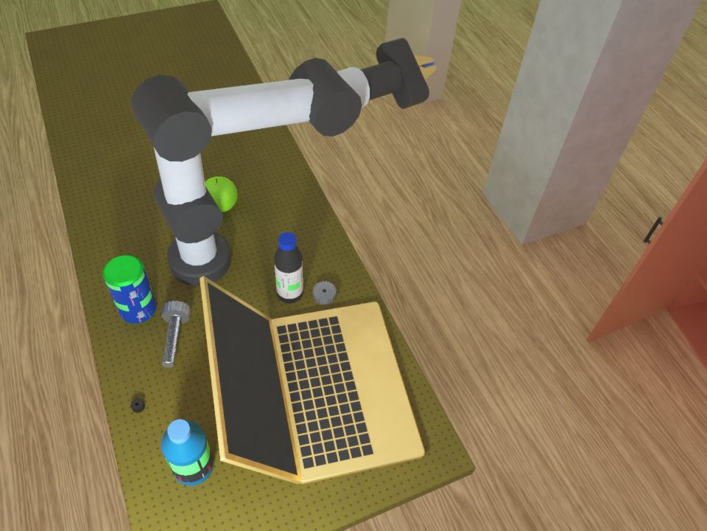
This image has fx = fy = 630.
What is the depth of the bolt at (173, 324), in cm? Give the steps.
Real size: about 11.9 cm
Endpoints: (168, 366), (177, 300)
Size in pixels = sqrt((177 - 168)^2 + (366 - 300)^2) = 67 px
Depth = focal length * real size / size in pixels = 630 * 11.9 / 67 = 111.9 cm
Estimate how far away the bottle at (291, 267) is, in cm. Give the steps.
Real size: about 4.7 cm
Endpoints: (275, 268), (302, 267)
Size in pixels = sqrt((302 - 275)^2 + (268 - 267)^2) = 27 px
Depth = focal length * real size / size in pixels = 630 * 4.7 / 27 = 109.7 cm
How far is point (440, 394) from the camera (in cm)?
211.2
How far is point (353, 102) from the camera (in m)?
1.028
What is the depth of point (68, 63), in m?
1.584
